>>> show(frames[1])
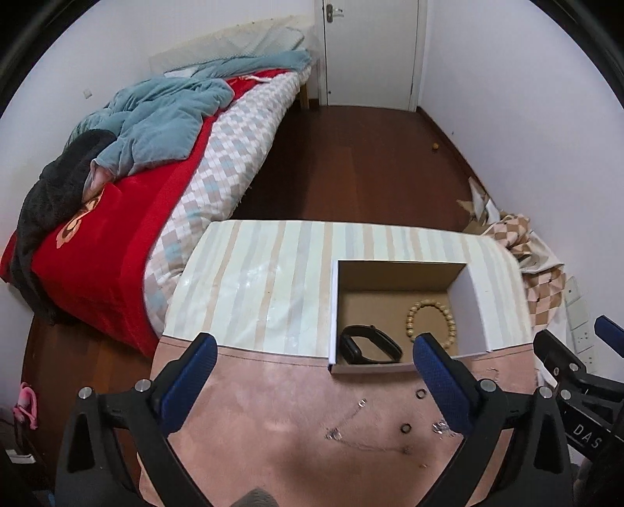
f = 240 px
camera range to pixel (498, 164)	86.5 cm.
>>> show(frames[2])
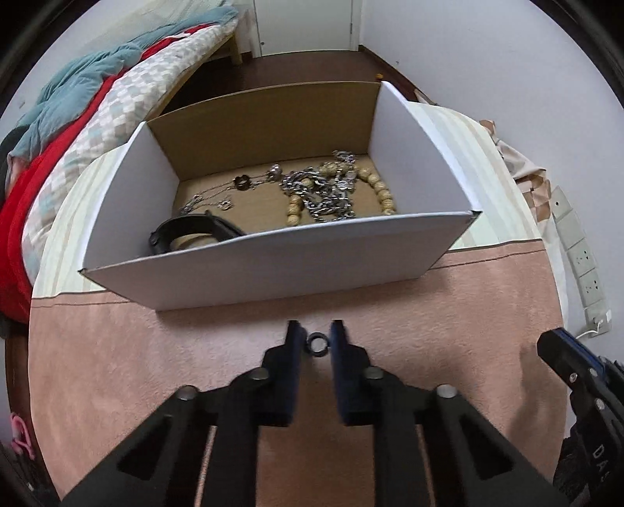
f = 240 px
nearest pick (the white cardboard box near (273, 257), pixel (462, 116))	The white cardboard box near (273, 257).
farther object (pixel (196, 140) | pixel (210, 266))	Pixel (196, 140).
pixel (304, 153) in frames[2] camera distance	17.7 cm.
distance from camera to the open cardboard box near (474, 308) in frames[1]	23.7 cm.
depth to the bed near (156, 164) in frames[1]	47.1 cm.
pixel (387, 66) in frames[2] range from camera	116.6 cm.
